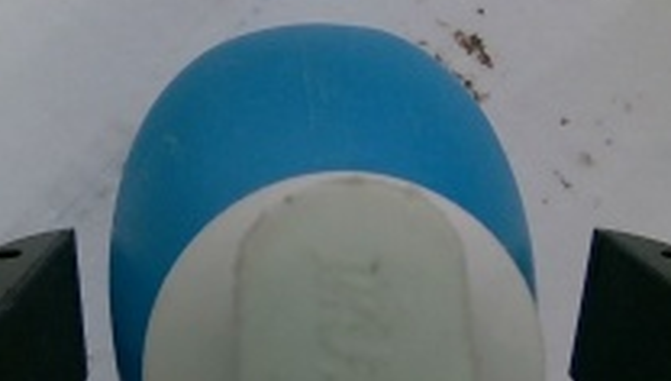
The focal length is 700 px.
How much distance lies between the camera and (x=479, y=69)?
250 mm

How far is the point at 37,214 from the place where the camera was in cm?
23.7

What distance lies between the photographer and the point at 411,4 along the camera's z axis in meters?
0.248

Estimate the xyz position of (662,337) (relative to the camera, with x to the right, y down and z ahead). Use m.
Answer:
(0.043, 0.020, 0.095)

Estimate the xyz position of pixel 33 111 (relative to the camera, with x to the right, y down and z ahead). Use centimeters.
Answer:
(-10.5, -2.8, 23.8)

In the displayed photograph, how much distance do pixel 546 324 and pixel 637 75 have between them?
0.296 feet

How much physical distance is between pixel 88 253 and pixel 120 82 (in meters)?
0.060

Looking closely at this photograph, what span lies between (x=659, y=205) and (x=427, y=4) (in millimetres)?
106

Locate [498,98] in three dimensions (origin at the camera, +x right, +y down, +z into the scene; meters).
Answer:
(0.055, -0.031, 0.250)

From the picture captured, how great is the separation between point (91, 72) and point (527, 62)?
0.490ft

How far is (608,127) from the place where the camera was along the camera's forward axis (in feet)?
0.829

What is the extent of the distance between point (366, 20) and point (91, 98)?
9.8 centimetres

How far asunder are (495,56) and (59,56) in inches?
5.88

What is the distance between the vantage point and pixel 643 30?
254 mm

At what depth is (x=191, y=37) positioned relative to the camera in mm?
242

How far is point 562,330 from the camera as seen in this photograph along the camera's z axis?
0.251 m

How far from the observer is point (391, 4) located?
0.812ft

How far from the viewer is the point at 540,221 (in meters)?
0.251
